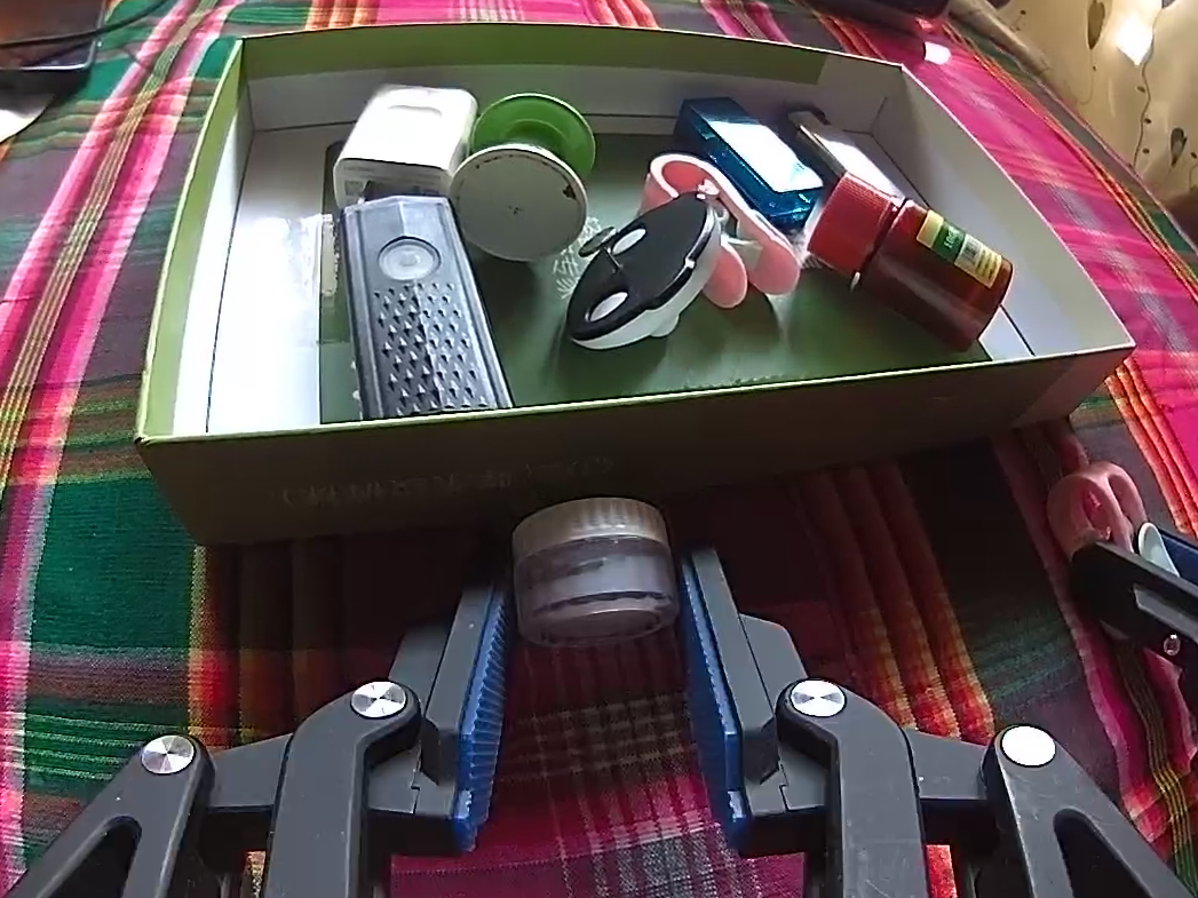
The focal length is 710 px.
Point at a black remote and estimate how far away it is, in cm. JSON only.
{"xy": [421, 341], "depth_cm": 13.0}
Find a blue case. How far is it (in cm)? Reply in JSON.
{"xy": [714, 129], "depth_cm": 21.3}
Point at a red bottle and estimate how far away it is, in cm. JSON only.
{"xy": [918, 263], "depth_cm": 17.6}
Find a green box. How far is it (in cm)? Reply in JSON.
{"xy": [256, 444], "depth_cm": 9.8}
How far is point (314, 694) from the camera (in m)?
0.110
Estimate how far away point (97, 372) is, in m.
0.140
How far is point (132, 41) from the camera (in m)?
0.236
